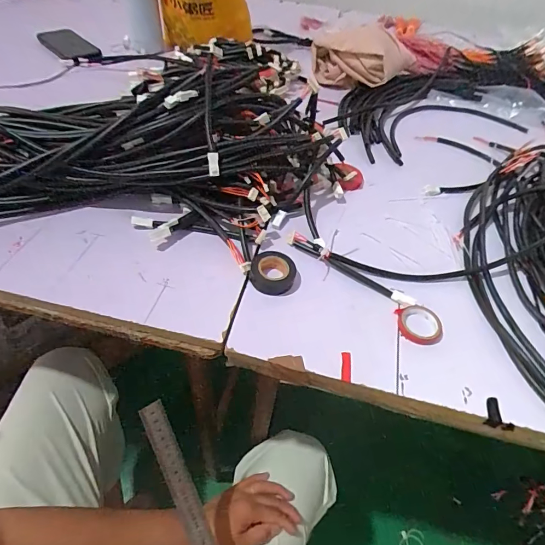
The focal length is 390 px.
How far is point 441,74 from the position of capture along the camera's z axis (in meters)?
0.826

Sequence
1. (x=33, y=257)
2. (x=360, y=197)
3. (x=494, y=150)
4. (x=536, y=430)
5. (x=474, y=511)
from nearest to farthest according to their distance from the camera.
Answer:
1. (x=536, y=430)
2. (x=33, y=257)
3. (x=360, y=197)
4. (x=494, y=150)
5. (x=474, y=511)

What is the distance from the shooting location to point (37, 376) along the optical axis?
58.0 centimetres

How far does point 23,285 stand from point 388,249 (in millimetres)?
440

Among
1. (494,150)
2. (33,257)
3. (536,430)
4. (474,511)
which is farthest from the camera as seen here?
(474,511)

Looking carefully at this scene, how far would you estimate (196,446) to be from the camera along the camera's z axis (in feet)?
2.376

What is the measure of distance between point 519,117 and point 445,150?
0.224m

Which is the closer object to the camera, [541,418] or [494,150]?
[541,418]

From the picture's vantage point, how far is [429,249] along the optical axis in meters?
0.521

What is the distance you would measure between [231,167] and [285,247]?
0.402 feet

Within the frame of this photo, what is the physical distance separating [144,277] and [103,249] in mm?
72

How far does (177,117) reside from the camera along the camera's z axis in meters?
0.477

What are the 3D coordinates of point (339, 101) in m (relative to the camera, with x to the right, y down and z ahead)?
(0.135, -0.345, 0.778)

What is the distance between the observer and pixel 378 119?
2.341ft

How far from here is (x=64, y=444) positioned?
553mm

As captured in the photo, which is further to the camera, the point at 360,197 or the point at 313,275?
the point at 360,197

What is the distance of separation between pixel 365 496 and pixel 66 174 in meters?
0.999

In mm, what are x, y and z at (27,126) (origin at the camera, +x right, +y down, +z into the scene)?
(-309, -183, 485)

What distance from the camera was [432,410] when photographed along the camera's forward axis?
0.397m

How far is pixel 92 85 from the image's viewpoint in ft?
2.429

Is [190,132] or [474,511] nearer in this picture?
[190,132]

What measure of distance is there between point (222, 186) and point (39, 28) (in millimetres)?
611

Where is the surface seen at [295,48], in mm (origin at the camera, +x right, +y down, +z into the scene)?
(52, -508, 875)
